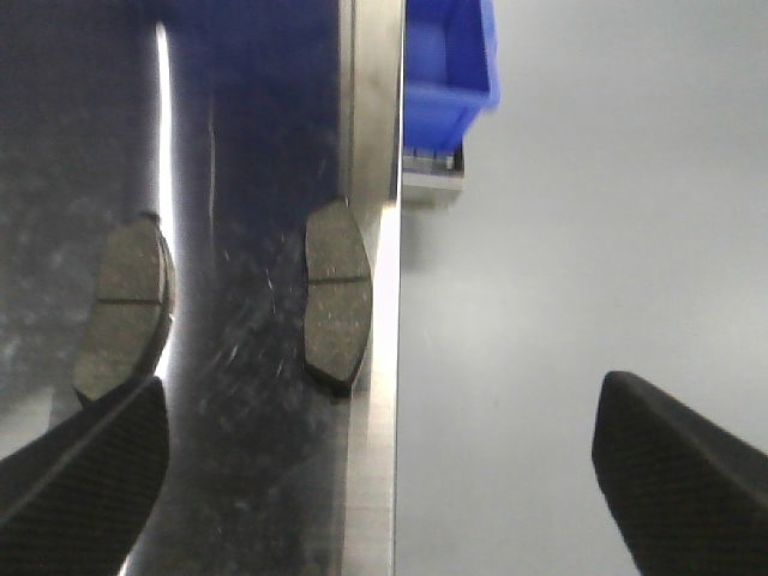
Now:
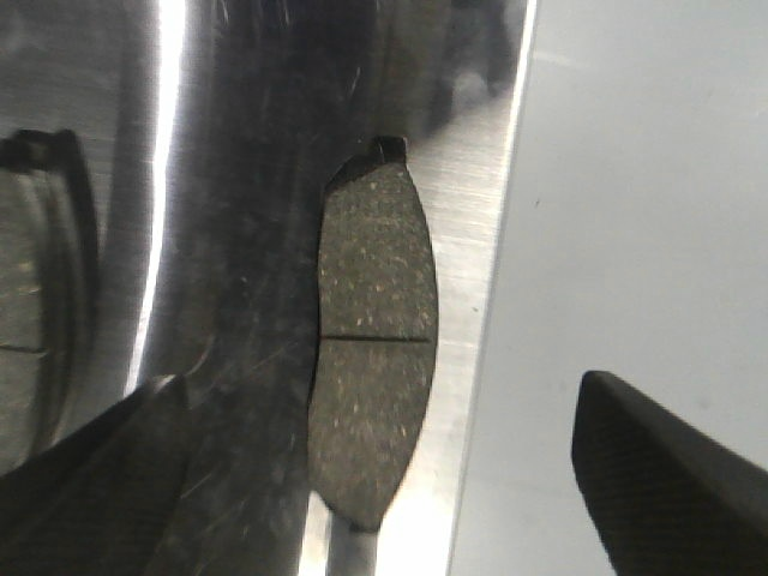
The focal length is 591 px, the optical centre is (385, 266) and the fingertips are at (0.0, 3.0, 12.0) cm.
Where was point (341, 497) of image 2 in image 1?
[325, 363]
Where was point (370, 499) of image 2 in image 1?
[342, 363]
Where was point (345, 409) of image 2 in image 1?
[324, 316]
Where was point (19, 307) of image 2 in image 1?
[148, 279]
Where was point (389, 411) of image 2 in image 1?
[348, 314]
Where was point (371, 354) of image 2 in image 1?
[335, 286]
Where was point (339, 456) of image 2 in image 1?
[322, 341]
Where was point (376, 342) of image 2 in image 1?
[337, 281]
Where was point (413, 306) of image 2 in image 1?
[356, 262]
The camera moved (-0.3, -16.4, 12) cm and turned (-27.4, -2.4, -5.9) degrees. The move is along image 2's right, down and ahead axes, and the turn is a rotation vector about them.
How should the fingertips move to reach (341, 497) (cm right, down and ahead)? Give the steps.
In image 1: (325, 363)
Lens distortion: small
With the camera's turn undone = (325, 363) rotated by (27.4, 2.4, 5.9) degrees = (354, 68)
Disparity in y = 68 - 497 = -429 px
Pixels from centre = 68 - 266 = -198 px
Depth = (focal length × move down - pixels from centre × move ahead) / disparity = (591 × (-16.4) - (-198) × 12) / (-429) = (-9692.4 - (-2376)) / (-429) = -7316.4 / (-429) = 17.1 cm
Right of the camera = (x - centre x) × depth / focal length = (341 - 385) × 17.1 / 591 = -1.3 cm
Down from the camera = (y - centre y) × depth / focal length = (497 - 266) × 17.1 / 591 = 6.7 cm
From the fingertips = (right, down, depth) - fingertips = (-1.3, 6.7, 17.1) - (0.0, 3.0, 12.0) = (-1.3, 3.7, 5.1) cm
Between the fingers? no
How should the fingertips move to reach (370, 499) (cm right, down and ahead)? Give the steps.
In image 1: (342, 363)
Lens distortion: small
With the camera's turn undone = (342, 363) rotated by (27.4, 2.4, 5.9) degrees = (371, 70)
Disparity in y = 70 - 499 = -429 px
Pixels from centre = 70 - 266 = -196 px
Depth = (focal length × move down - pixels from centre × move ahead) / disparity = (591 × (-16.4) - (-196) × 12) / (-429) = (-9692.4 - (-2352)) / (-429) = -7340.4 / (-429) = 17.1 cm
Right of the camera = (x - centre x) × depth / focal length = (370 - 385) × 17.1 / 591 = -0.4 cm
Down from the camera = (y - centre y) × depth / focal length = (499 - 266) × 17.1 / 591 = 6.7 cm
From the fingertips = (right, down, depth) - fingertips = (-0.4, 6.7, 17.1) - (0.0, 3.0, 12.0) = (-0.4, 3.7, 5.1) cm
Between the fingers? no
